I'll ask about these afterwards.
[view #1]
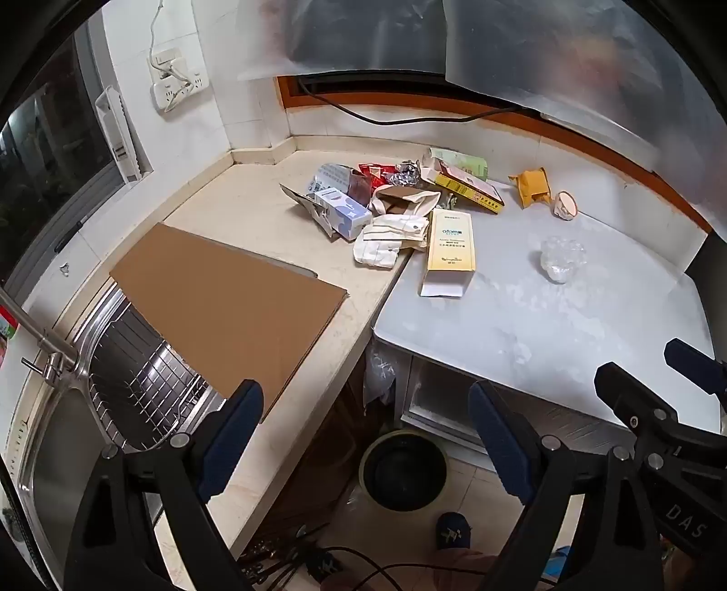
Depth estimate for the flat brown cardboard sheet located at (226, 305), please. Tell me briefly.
313 millimetres or so.
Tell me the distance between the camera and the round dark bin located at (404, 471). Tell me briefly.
It's about 761 millimetres away.
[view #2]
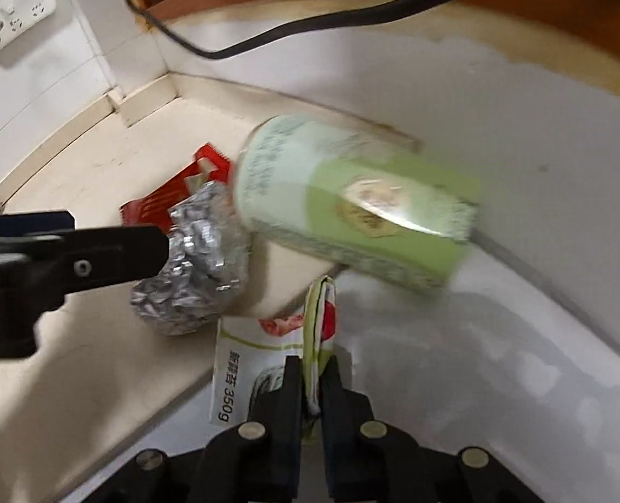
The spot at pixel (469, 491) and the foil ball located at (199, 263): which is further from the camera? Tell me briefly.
That's the foil ball located at (199, 263).
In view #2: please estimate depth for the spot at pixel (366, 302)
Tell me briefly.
Its depth is about 157 millimetres.
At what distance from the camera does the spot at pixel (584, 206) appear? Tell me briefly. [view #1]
Roughly 374 millimetres from the viewpoint.
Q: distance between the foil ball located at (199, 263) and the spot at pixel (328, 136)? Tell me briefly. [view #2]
roughly 81 millimetres
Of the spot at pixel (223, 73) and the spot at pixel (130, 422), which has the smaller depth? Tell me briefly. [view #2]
The spot at pixel (130, 422) is closer.
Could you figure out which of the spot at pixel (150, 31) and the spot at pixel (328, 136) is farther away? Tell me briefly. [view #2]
Looks like the spot at pixel (150, 31).
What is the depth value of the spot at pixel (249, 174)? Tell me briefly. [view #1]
About 561 millimetres.
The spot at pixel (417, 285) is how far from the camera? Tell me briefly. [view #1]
317 millimetres from the camera.
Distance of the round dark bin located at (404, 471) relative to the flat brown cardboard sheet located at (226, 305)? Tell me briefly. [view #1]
743 millimetres
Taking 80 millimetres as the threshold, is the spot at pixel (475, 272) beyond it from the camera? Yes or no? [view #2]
yes
